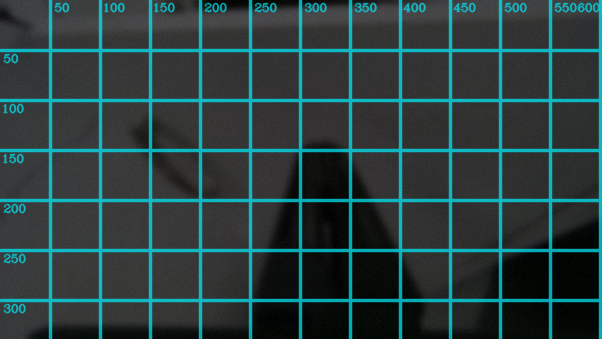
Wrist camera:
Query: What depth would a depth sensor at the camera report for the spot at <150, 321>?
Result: 81.6 cm
